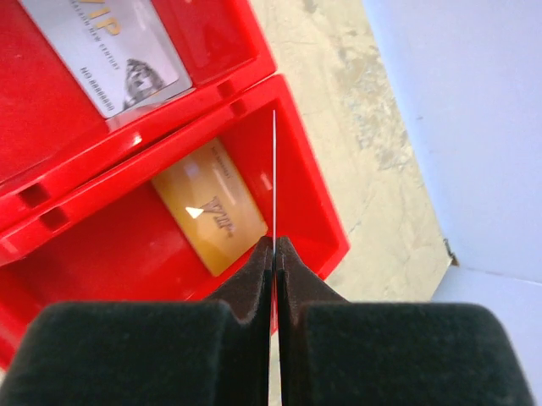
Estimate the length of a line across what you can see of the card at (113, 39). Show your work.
Physical size ~ 6.1 cm
Edge pixels: (65, 64), (158, 17)
Size in the image = sqrt((158 - 65)**2 + (64 - 17)**2) = 104 px
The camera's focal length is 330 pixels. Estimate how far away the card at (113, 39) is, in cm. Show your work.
Distance = focal length * physical size / size in the image = 330 * 6.1 / 104 = 19.4 cm
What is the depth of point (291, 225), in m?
0.235
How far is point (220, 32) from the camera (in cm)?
17.2
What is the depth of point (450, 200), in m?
0.439
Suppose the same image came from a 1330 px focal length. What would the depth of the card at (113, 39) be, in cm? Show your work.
Distance = focal length * physical size / size in the image = 1330 * 6.1 / 104 = 78.0 cm
